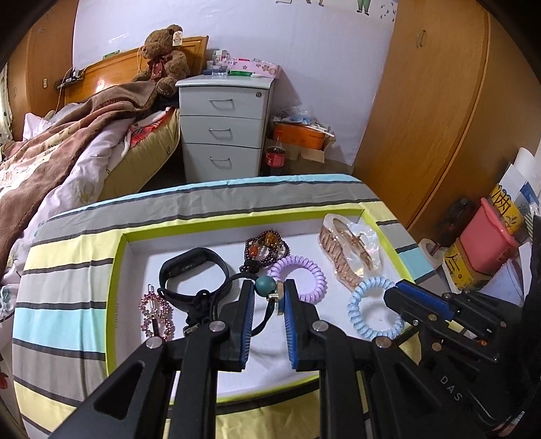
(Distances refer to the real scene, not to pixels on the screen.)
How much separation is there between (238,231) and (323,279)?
98 mm

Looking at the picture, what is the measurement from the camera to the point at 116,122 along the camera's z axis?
0.53 meters

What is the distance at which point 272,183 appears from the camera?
0.30 m

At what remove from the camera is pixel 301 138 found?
103.6cm

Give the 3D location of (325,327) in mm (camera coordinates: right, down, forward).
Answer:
(24, 39, 77)

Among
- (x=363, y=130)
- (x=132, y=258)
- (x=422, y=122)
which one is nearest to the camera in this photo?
(x=132, y=258)

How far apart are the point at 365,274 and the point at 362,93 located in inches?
51.48

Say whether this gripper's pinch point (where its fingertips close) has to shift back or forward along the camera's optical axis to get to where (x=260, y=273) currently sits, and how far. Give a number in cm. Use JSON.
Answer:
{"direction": "forward", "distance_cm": 6.5}

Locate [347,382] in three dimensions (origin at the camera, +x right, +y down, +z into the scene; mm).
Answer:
(25, 46, 48)

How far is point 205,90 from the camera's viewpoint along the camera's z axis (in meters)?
0.68

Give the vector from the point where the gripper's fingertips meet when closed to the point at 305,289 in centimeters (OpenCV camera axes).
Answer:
(3.7, 1.9, 6.0)

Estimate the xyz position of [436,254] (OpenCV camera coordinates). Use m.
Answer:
(0.689, 0.090, 0.637)

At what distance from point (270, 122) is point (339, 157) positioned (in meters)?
0.56

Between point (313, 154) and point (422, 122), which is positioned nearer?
point (422, 122)

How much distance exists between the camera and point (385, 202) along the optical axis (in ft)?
2.75

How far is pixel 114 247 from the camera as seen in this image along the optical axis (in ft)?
0.62

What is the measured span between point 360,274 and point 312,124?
1165 mm

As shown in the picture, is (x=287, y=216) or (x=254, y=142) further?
(x=254, y=142)

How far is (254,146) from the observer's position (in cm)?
87.1

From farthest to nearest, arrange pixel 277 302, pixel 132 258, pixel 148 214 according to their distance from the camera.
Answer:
pixel 148 214 > pixel 132 258 > pixel 277 302

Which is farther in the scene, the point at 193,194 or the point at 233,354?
the point at 193,194

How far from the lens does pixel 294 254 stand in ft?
0.71

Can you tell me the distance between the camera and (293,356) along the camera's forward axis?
0.220 feet

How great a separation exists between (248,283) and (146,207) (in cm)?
20.1

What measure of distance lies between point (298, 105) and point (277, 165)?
0.46 metres

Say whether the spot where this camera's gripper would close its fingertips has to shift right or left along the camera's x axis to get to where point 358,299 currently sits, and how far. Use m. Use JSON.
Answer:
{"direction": "right", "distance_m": 0.069}

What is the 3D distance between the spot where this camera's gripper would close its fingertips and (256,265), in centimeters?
5.8
